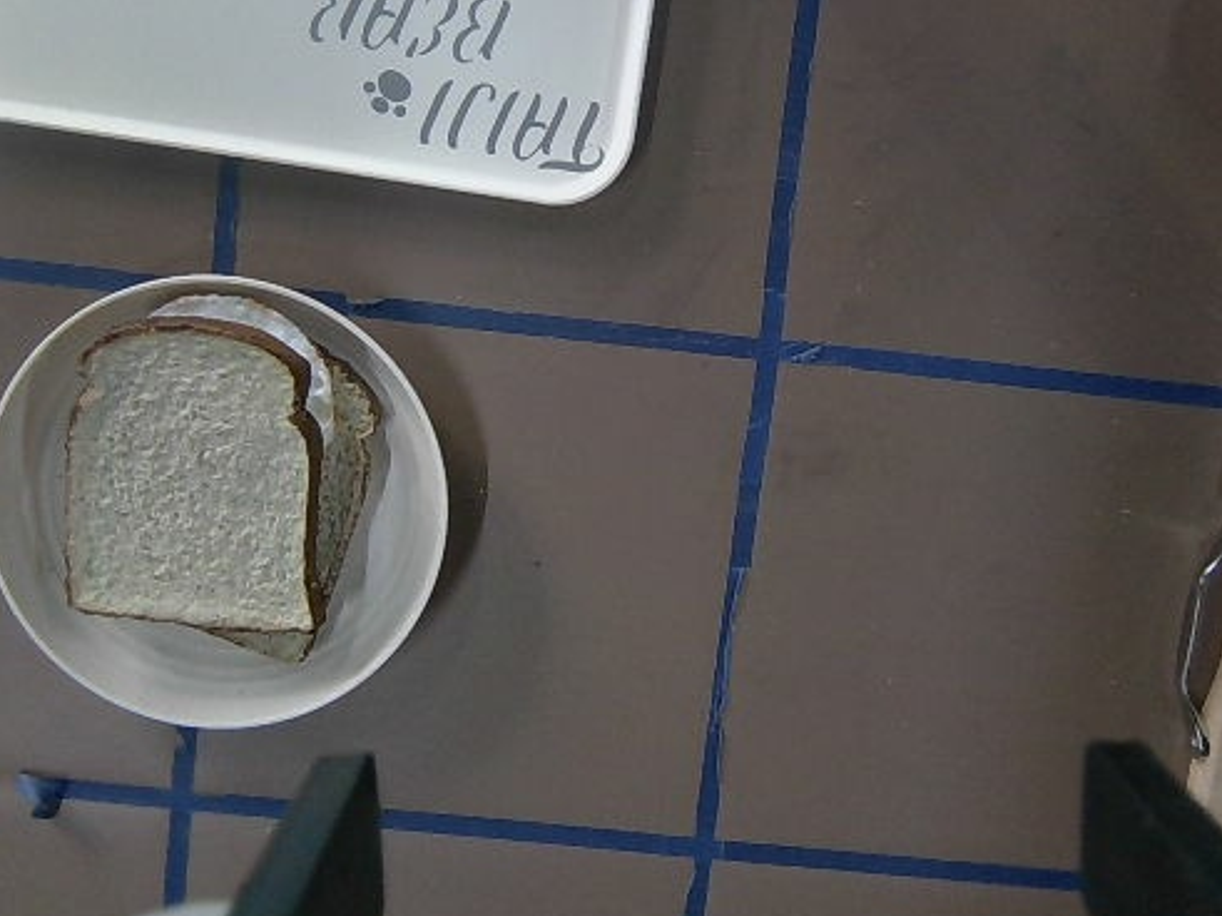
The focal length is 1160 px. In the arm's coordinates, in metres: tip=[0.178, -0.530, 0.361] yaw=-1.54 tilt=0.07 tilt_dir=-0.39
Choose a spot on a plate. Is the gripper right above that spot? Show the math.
Plate: pixel (170, 673)
Going straight down, the gripper lands at: (644, 447)
Offset right in the image ≈ -0.213 m
Offset up in the image ≈ -0.094 m
Image right, in the arm's axes = (cos(yaw), sin(yaw)) = (cos(-1.54), sin(-1.54)) = (0.031, -1.000)
Image up, in the arm's axes = (-sin(yaw), cos(yaw)) = (1.000, 0.031)
Move = offset right * image right + offset up * image up = -0.213 * (0.031, -1.000) + (-0.094) * (1.000, 0.031) = (-0.101, 0.210) m
Target = tip + move = (0.178, -0.530) + (-0.101, 0.210) = (0.077, -0.320) m
Distance to move = sqrt((-0.101)^2 + 0.210^2) = 0.233 m
Lined up (within 0.02 m)? 0.233 >= 0.02, so no
